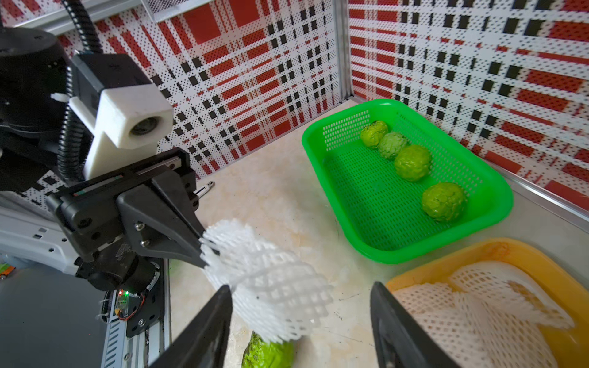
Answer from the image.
Relative to my fingers, the bare custard apple near x=268, y=353 is on my left.
To face the bare custard apple near x=268, y=353 head-on, the arm should shift in its camera frame down.
The along-axis distance from the fingertips to the bare custard apple near x=268, y=353 works out to 3.6 in.
